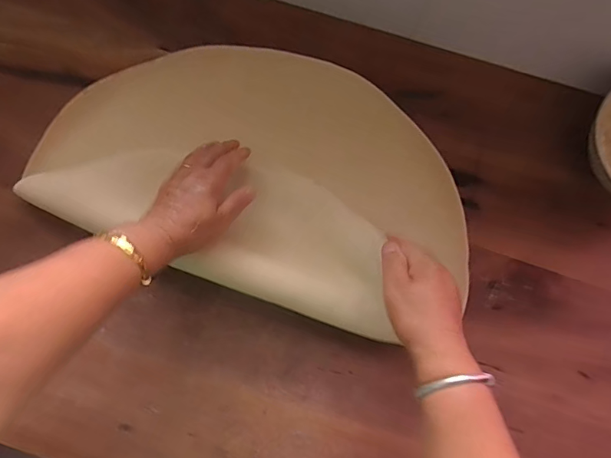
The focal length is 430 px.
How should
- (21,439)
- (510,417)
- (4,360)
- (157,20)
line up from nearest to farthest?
(4,360), (21,439), (510,417), (157,20)

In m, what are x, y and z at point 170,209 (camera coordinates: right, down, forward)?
(-0.126, -0.018, 0.384)

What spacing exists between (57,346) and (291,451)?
28.0cm

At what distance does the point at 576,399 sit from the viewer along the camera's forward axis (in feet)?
1.620

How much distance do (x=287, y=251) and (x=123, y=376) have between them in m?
0.221

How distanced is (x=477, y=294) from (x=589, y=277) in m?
0.134

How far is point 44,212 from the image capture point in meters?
0.456

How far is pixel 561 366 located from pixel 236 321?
36.1cm

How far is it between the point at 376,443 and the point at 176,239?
0.295 metres

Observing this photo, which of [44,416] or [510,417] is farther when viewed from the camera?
[510,417]

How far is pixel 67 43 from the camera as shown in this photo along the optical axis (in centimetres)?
50.9

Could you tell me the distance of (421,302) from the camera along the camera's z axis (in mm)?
363

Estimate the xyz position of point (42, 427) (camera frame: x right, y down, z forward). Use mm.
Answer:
(-271, 205, 416)

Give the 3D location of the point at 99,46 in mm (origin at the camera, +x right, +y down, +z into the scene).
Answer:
(-262, -232, 519)

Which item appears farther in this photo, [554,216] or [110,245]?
[554,216]

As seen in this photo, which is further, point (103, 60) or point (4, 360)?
point (103, 60)

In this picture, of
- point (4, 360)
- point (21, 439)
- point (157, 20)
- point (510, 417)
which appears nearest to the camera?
point (4, 360)

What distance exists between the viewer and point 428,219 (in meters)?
0.477

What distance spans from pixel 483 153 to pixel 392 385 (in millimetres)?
293

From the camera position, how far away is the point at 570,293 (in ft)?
1.697

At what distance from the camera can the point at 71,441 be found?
42.2cm

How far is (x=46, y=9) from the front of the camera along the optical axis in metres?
0.513

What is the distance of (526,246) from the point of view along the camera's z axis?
51.9 centimetres
